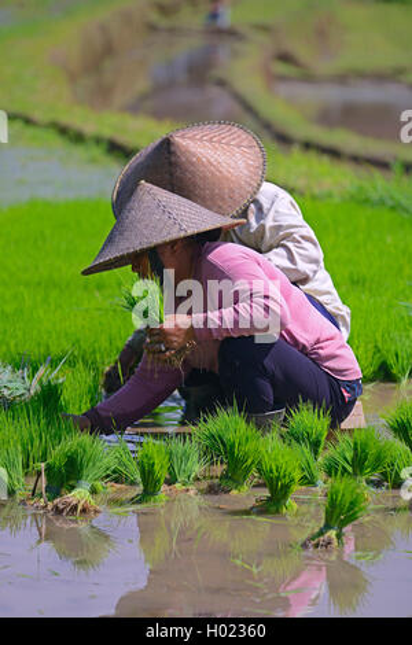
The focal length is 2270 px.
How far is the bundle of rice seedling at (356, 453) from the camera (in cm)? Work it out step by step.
Edges: (324, 454), (390, 454)
True size ≈ 19.2 cm
Size in pixels = 390 − 324 = 66 px
Depth = focal length × true size ÷ size in pixels = 2270 × 19.2 ÷ 66 = 660.4 cm
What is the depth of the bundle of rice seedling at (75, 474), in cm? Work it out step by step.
Edges: (79, 433), (79, 515)
True size ≈ 23.7 cm
Size in pixels = 515 − 433 = 82 px
Depth = focal length × true size ÷ size in pixels = 2270 × 23.7 ÷ 82 = 656.1 cm
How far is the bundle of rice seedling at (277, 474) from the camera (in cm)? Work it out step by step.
Edges: (272, 433), (281, 514)
True size ≈ 22.3 cm
Size in pixels = √((281 − 272)² + (514 − 433)²) = 81 px
Depth = focal length × true size ÷ size in pixels = 2270 × 22.3 ÷ 81 = 625.0 cm
